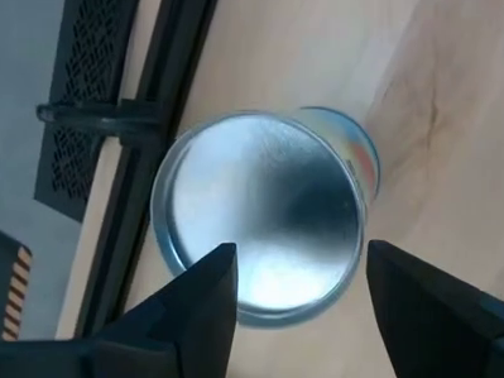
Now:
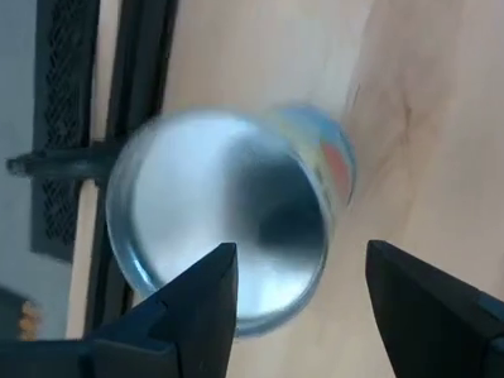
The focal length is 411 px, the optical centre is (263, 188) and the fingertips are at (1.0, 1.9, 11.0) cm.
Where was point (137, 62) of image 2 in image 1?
[176, 33]
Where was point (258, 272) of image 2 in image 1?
[286, 262]
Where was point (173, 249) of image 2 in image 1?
[206, 233]
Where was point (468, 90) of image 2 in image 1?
[495, 102]
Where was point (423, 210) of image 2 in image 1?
[435, 210]
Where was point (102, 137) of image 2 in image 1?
[132, 98]
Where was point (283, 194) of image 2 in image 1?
[320, 191]
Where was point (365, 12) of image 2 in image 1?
[409, 11]
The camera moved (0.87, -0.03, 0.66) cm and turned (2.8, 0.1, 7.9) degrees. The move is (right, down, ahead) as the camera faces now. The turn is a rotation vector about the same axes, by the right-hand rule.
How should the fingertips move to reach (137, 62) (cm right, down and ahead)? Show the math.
Same point in image 1: (176, 33)
Lens distortion: small
Without the rotation = (176, 33) rotated by (-2.8, -0.1, -7.9) degrees = (158, 69)
Parallax in x = 158 - 137 = 21 px
Pixels from centre = 158 - 263 = -105 px
Depth = (focal length * move right - pixels from centre * move ahead) / parallax = (411 * 0.87 - (-105) * 0.66) / 21 = (357.57 - (-69.3)) / 21 = 426.87 / 21 = 20.3 cm
Right of the camera = (x - centre x) * depth / focal length = (137 - 263) * 20.3 / 411 = -6.2 cm
Down from the camera = (y - centre y) * depth / focal length = (62 - 188) * 20.3 / 411 = -6.2 cm
Offset = (right, down, depth) - fingertips = (-6.2, -6.2, 20.3) - (1.0, 1.9, 11.0) = (-7.2, -8.1, 9.3) cm
Is that point where the fingertips would close? no
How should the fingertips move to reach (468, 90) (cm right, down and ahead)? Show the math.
Same point in image 1: (495, 102)
Lens distortion: small, but the shift is too small to rely on once the turn is undone
Depth ≈ 17.8 cm
Right of the camera = (x - centre x) * depth / focal length = (468 - 263) * 17.8 / 411 = 8.9 cm
Down from the camera = (y - centre y) * depth / focal length = (90 - 188) * 17.8 / 411 = -4.2 cm
Offset = (right, down, depth) - fingertips = (8.9, -4.2, 17.8) - (1.0, 1.9, 11.0) = (7.9, -6.1, 6.8) cm
Is that point where the fingertips would close? no
